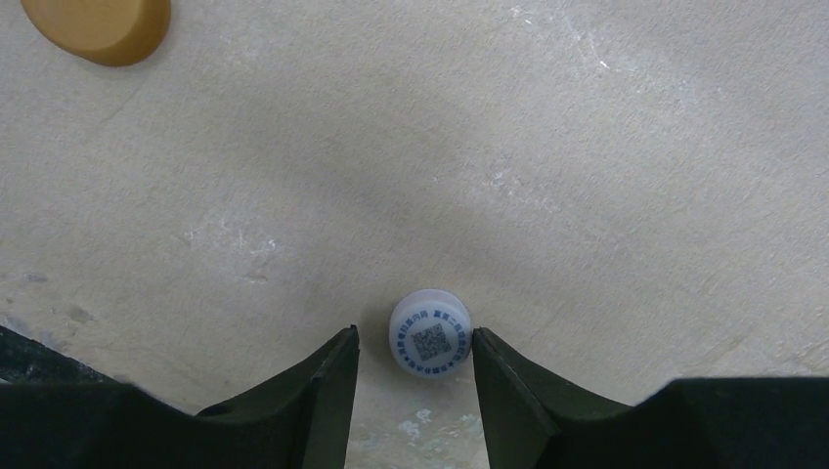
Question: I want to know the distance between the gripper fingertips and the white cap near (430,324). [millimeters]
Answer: 9 mm

